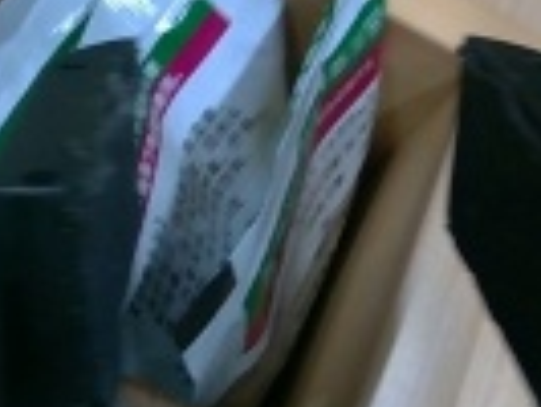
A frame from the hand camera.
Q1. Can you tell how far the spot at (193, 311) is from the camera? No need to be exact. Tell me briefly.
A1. The depth is 12 cm.

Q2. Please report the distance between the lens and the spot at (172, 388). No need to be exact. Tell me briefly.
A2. It's about 11 cm away.

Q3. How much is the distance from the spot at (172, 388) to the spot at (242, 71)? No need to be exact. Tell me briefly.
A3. My estimate is 5 cm.

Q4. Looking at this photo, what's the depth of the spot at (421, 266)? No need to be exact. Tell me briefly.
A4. Around 12 cm.

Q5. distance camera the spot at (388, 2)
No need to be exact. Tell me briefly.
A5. The spot at (388, 2) sits about 13 cm away.

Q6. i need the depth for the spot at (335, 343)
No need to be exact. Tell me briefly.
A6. Estimated at 13 cm.

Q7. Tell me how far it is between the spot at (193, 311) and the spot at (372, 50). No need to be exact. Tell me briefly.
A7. ~5 cm

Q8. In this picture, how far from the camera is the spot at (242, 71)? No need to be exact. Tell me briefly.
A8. Somewhere near 13 cm.

